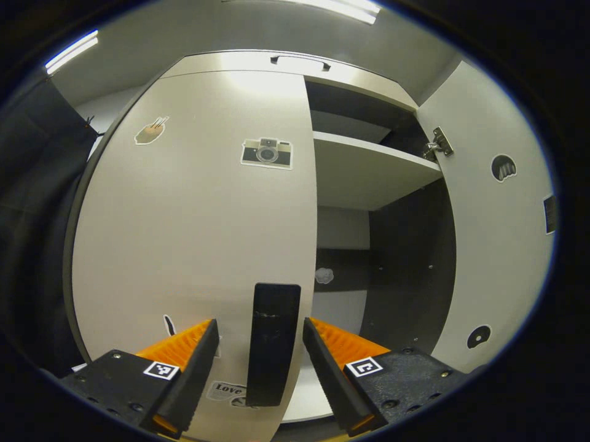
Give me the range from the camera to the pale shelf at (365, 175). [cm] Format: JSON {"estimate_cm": 29.2}
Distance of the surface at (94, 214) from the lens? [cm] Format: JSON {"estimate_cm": 12.5}
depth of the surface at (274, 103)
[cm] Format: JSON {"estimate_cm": 20.7}
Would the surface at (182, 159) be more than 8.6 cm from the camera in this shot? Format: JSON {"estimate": true}
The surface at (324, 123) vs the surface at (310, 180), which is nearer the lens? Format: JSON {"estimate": "surface at (310, 180)"}
